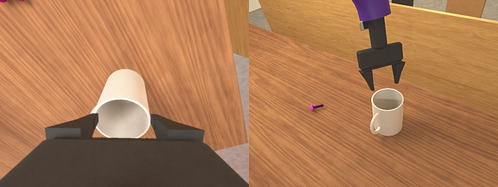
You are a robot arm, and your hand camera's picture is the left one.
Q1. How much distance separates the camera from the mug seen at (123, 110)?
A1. 28.0 centimeters.

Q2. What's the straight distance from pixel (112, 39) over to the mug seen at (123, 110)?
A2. That's roughly 14.9 centimeters.

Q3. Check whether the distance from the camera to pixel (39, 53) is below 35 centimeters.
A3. Yes

